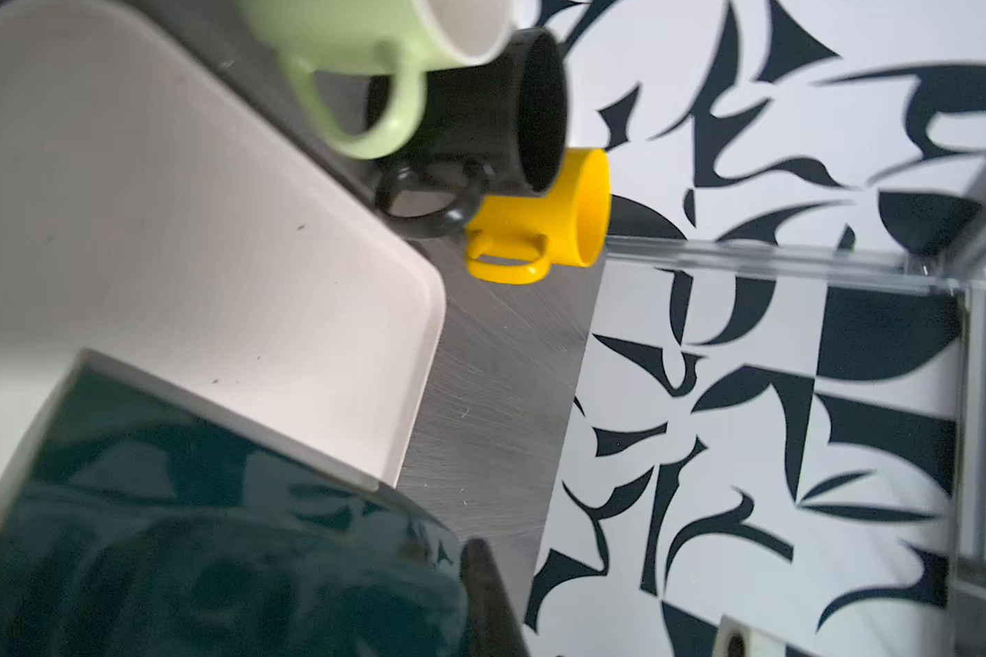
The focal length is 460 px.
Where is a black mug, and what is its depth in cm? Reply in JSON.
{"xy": [495, 113], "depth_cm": 23.0}
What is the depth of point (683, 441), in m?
0.681
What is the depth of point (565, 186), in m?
0.313
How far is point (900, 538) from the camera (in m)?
0.544
